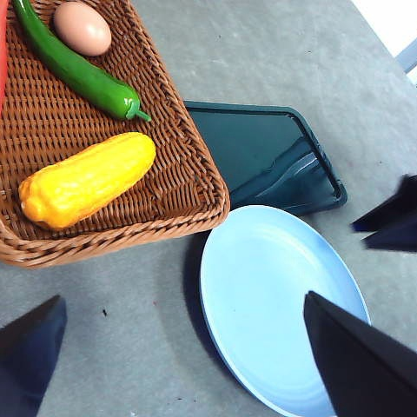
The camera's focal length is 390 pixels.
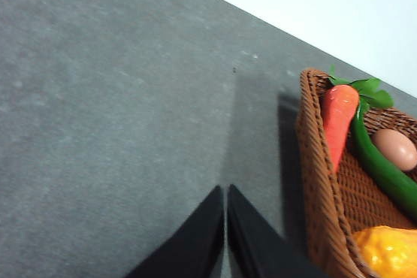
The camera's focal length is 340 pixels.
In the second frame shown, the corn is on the right.
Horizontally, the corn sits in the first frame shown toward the left.
